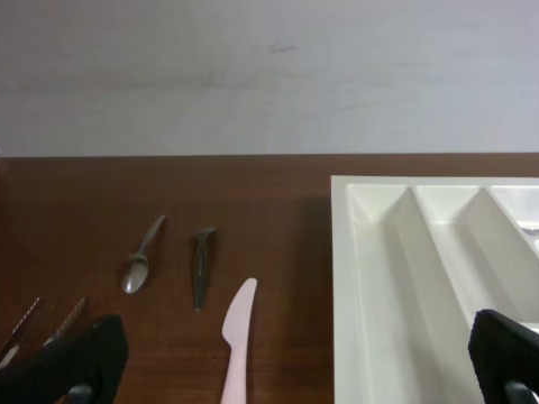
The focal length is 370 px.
Q1. Would taping a card over the right half of the image leave the shiny metal spoon near <136, 274> mostly uncovered?
[1] yes
[2] no
A1. [1] yes

Q2. With x increasing to the right across the image, is the x-coordinate of the shiny metal spoon near <136, 274> greater than that of the white knife near <236, 327>?
[1] no
[2] yes
A2. [1] no

